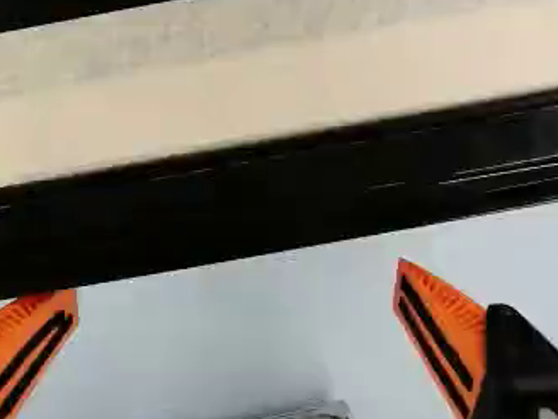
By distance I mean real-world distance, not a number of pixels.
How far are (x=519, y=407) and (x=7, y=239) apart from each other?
6.57 inches

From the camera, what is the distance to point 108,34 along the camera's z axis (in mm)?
126

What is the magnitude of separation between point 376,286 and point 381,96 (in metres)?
0.884

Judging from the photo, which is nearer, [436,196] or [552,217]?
[436,196]

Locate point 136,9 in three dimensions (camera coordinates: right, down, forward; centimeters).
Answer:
(-4.7, -6.6, 12.6)

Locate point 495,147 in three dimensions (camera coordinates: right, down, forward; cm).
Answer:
(7.4, -2.2, 14.9)

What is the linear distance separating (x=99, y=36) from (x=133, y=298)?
34.69 inches

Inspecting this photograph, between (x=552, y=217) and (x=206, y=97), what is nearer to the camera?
(x=206, y=97)

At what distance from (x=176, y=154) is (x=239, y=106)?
0.026 m

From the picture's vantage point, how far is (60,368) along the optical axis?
0.908m

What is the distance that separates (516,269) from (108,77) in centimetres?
108.4

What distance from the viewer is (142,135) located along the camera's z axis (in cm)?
12.8

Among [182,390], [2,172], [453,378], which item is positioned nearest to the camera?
[2,172]

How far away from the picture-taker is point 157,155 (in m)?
0.130

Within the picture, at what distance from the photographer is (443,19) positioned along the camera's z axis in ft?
0.448

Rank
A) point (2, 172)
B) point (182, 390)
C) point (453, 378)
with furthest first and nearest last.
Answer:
point (182, 390)
point (453, 378)
point (2, 172)

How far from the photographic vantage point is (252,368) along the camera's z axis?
37.53 inches

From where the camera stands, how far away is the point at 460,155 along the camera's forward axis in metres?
0.148

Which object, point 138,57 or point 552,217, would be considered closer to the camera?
point 138,57

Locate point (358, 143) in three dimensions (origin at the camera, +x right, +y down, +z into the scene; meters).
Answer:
(0.027, -0.023, 0.143)

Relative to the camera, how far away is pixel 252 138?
0.436ft

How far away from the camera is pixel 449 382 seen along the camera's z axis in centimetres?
14.7

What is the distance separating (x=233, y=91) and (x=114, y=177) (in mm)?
51
